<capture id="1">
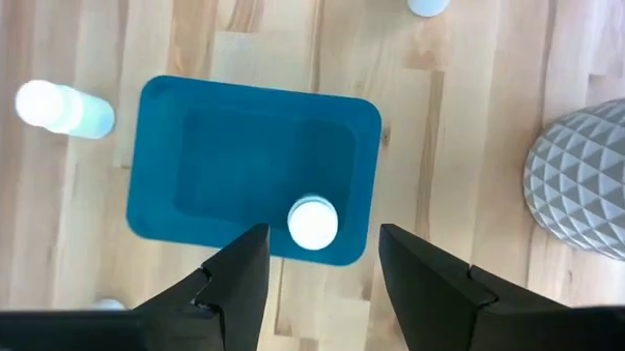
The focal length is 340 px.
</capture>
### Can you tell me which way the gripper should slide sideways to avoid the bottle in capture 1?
Right

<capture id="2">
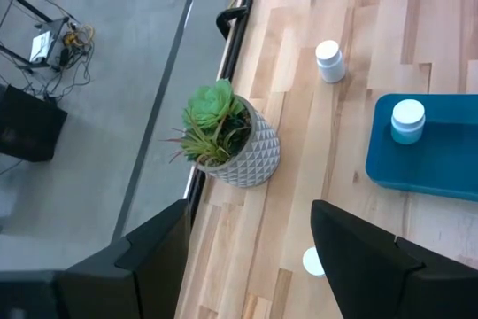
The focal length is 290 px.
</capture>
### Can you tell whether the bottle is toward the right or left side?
Right

